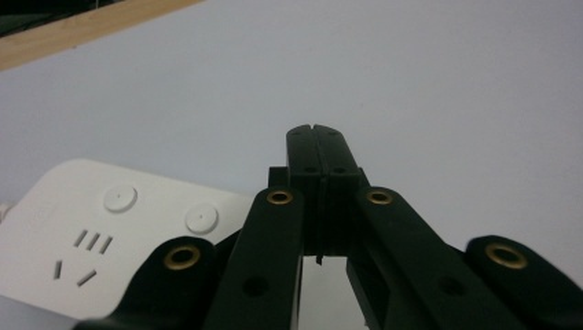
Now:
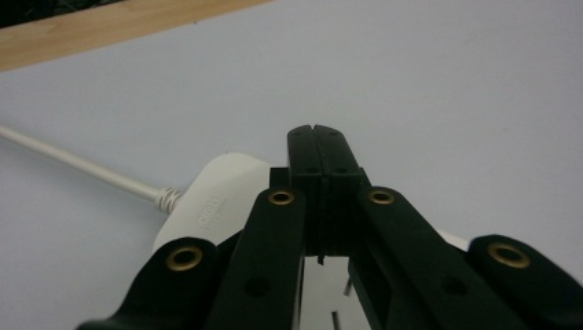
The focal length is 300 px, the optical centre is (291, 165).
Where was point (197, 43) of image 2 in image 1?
[74, 67]
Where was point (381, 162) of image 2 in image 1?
[244, 151]
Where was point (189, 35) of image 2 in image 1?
[66, 60]
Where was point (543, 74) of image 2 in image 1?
[401, 53]
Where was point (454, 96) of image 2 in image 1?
[318, 82]
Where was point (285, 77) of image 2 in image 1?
[158, 87]
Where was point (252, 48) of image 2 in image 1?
[129, 65]
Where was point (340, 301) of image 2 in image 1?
hidden
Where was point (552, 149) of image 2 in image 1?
[402, 115]
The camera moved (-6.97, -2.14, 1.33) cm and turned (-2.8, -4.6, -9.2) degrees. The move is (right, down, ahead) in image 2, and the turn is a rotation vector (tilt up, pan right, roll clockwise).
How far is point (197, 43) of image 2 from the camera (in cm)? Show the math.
In image 1: (74, 67)
Lens distortion: small
Corrected for the turn = (74, 67) rotated by (2.8, 4.6, 9.2) degrees = (124, 25)
Parallax in x = 124 - 197 = -73 px
Pixels from centre = 124 - 291 = -167 px
Depth = (focal length · move right - pixels from centre · move ahead) / parallax = (300 · (-6.97) - (-167) · 1.33) / (-73) = (-2091 - (-222.11)) / (-73) = -1868.89 / (-73) = 25.6 cm
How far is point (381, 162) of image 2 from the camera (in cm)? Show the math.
In image 1: (244, 151)
Lens distortion: small
Corrected for the turn = (244, 151) rotated by (2.8, 4.6, 9.2) degrees = (272, 131)
Parallax in x = 272 - 381 = -109 px
Pixels from centre = 272 - 291 = -19 px
Depth = (focal length · move right - pixels from centre · move ahead) / parallax = (300 · (-6.97) - (-19) · 1.33) / (-109) = (-2091 - (-25.27)) / (-109) = -2065.73 / (-109) = 19.0 cm
